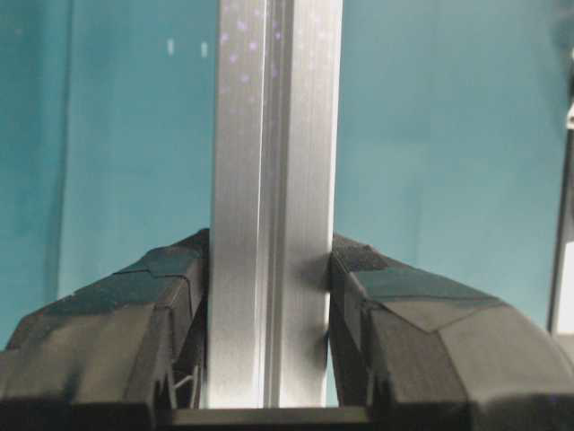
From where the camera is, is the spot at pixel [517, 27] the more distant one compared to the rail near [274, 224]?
Yes

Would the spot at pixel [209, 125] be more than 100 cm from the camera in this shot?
No

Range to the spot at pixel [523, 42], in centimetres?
Depth: 55.2 cm.

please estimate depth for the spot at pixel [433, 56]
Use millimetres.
It's about 549 mm away.

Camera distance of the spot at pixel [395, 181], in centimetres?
55.3 cm, roughly.

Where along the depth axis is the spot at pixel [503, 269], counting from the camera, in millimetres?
Roughly 563 mm from the viewpoint.

